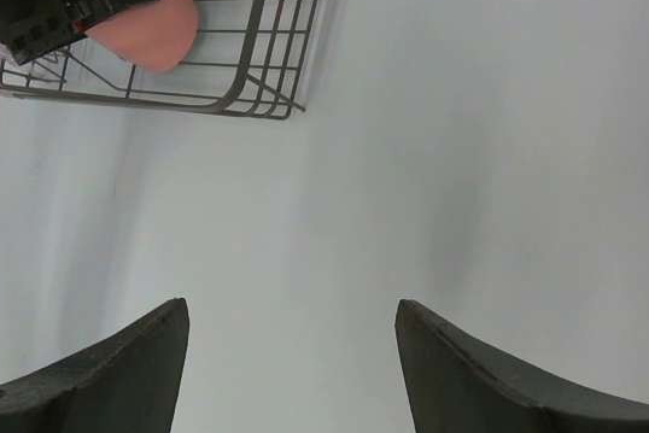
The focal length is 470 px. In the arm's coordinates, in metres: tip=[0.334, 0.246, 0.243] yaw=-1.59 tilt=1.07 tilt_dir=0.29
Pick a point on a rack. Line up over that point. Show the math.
Rack: pixel (247, 58)
Spot straight below the gripper: (443, 303)
Gap right in the picture ≈ -0.100 m
Gap up in the picture ≈ 0.164 m
Picture right, in the arm's axes = (cos(yaw), sin(yaw)) = (cos(-1.59), sin(-1.59)) = (-0.019, -1.000)
Picture up, in the arm's axes = (-sin(yaw), cos(yaw)) = (1.000, -0.019)
Move = gap right × picture right + gap up × picture up = -0.100 × (-0.019, -1.000) + 0.164 × (1.000, -0.019) = (0.166, 0.097) m
Goal = tip + move = (0.334, 0.246) + (0.166, 0.097) = (0.500, 0.343) m
Distance to move = √(0.166² + 0.097²) = 0.192 m
Lined up before moving (within 0.02 m)? 0.192 ≥ 0.02, so no
